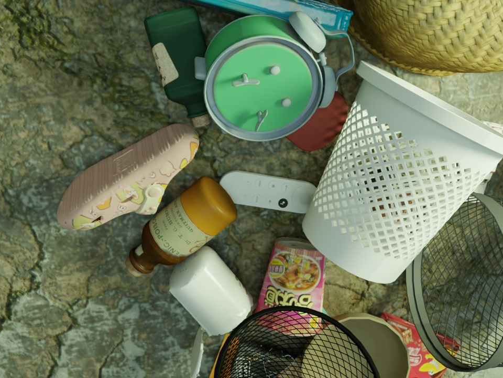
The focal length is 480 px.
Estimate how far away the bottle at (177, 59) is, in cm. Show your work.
Endpoints: (168, 11), (202, 127)
Actual size ≈ 14.0 cm
Size in pixels = sqrt((202 - 168)^2 + (127 - 11)^2) = 121 px
Depth = focal length * actual size / size in pixels = 480 * 14.0 / 121 = 55.5 cm
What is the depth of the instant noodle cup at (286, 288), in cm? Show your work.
Endpoints: (294, 238), (294, 334)
Actual size ≈ 12.7 cm
Size in pixels = 334 - 238 = 96 px
Depth = focal length * actual size / size in pixels = 480 * 12.7 / 96 = 63.5 cm
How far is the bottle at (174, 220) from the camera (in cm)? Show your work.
Endpoints: (128, 270), (226, 192)
Actual size ≈ 15.9 cm
Size in pixels = sqrt((226 - 128)^2 + (270 - 192)^2) = 125 px
Depth = focal length * actual size / size in pixels = 480 * 15.9 / 125 = 61.1 cm
